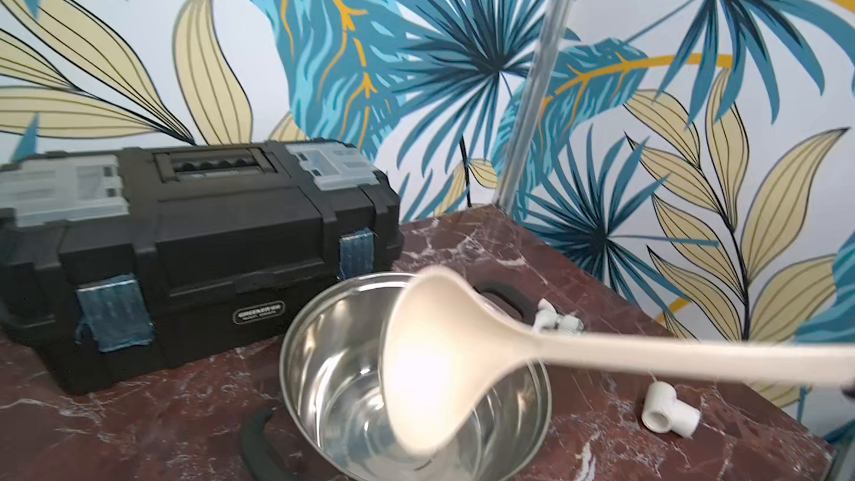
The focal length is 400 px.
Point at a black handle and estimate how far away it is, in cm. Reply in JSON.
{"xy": [272, 477], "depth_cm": 27.6}
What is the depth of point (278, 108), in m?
0.59
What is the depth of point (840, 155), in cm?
53.1
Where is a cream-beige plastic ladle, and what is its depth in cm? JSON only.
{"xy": [455, 346], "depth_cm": 22.5}
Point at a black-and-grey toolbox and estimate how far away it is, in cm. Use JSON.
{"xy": [161, 256], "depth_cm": 38.5}
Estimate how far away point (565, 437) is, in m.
0.50
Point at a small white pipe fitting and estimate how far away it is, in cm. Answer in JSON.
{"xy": [669, 415], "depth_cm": 50.9}
